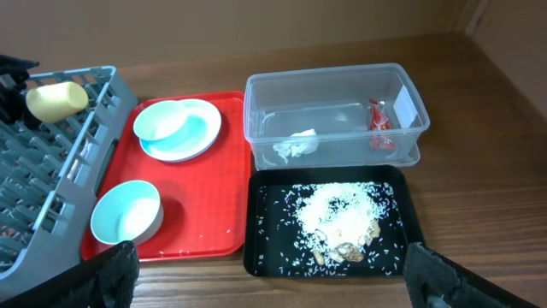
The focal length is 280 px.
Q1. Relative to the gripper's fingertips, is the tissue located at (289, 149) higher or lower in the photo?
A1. higher

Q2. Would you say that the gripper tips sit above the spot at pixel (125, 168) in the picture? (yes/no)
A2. no

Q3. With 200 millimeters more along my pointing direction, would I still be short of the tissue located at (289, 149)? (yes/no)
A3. yes

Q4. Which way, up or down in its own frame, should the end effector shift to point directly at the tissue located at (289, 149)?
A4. down

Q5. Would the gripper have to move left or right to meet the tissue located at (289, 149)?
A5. right

